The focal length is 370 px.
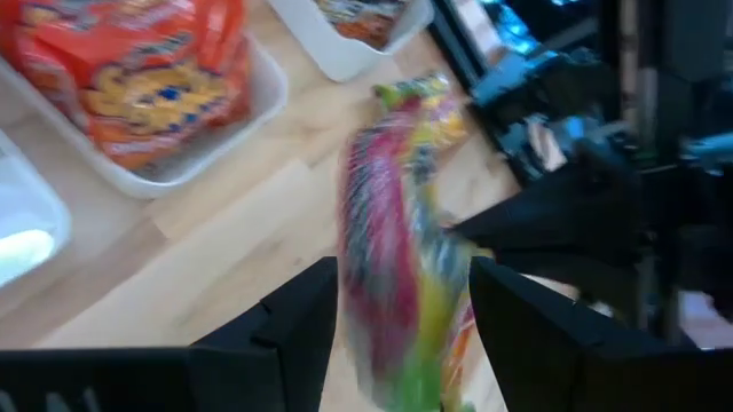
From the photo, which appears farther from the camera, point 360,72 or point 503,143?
point 503,143

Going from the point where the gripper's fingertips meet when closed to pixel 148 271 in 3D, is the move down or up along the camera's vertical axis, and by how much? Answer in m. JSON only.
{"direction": "down", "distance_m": 0.029}

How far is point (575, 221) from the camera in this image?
14.6 centimetres

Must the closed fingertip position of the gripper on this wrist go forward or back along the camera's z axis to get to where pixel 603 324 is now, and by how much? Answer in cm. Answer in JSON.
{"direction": "back", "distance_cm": 4.3}

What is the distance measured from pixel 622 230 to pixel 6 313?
1.134 ft

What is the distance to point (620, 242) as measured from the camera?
140mm

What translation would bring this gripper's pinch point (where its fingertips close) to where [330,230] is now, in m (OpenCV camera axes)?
(-0.052, 0.002, 0.285)

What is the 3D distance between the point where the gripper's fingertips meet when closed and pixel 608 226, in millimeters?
87

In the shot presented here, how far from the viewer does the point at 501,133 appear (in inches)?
23.59

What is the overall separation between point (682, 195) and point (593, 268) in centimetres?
4.0

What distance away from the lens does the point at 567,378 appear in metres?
0.063

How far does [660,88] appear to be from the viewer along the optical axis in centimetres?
13.0

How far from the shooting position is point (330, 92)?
433 mm

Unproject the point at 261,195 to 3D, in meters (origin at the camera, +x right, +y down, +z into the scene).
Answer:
(-0.104, -0.015, 0.356)

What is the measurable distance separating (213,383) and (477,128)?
1.998 feet

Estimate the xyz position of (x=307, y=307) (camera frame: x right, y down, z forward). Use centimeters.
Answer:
(-1.2, 1.9, 7.3)

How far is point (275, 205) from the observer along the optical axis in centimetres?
36.3

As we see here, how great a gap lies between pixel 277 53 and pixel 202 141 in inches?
7.13

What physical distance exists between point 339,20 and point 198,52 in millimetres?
200

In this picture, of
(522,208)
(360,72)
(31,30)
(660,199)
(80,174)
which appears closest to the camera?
(660,199)

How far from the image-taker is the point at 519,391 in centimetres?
7.9

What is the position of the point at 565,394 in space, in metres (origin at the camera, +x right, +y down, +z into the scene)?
(0.034, 0.032, 0.063)

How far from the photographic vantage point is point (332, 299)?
0.313 ft

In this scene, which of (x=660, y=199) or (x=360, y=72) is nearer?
(x=660, y=199)

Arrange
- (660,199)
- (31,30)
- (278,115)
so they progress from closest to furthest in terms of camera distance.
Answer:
(660,199) → (31,30) → (278,115)

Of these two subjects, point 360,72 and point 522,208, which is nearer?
point 522,208

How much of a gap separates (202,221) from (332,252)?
133mm
